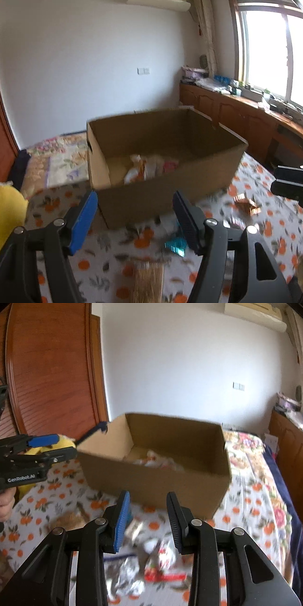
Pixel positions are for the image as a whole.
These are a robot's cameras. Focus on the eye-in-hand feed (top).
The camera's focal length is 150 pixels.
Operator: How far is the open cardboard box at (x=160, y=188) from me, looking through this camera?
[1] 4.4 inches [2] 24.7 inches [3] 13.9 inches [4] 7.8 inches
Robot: [4] 7.8 inches
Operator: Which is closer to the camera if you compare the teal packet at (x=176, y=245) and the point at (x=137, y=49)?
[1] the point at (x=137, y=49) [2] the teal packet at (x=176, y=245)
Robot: [2] the teal packet at (x=176, y=245)
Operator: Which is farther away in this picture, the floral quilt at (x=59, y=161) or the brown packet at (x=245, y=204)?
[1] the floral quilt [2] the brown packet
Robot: [1] the floral quilt
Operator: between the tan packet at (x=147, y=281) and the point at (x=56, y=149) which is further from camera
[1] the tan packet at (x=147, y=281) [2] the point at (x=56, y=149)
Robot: [2] the point at (x=56, y=149)
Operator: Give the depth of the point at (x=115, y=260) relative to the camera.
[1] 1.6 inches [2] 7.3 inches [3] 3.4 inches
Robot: [2] 7.3 inches
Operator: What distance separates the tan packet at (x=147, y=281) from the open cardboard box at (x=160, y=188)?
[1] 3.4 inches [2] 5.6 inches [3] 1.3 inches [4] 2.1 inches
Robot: [2] 5.6 inches
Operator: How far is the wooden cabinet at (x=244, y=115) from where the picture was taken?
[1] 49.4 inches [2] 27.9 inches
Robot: [1] 49.4 inches
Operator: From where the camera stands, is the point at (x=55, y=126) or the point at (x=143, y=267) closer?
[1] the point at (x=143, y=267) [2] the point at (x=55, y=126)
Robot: [1] the point at (x=143, y=267)
